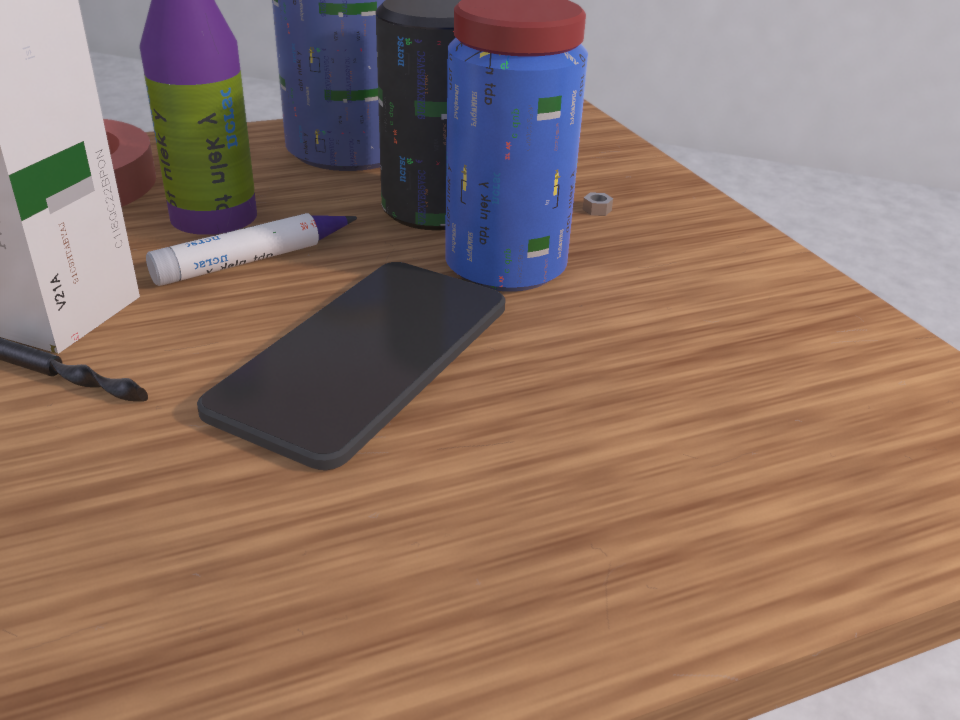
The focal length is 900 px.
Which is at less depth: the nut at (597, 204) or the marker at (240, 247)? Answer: the marker
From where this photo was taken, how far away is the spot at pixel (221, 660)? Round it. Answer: 28 cm
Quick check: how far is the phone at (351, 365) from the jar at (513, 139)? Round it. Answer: 13 cm
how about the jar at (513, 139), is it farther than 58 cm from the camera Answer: no
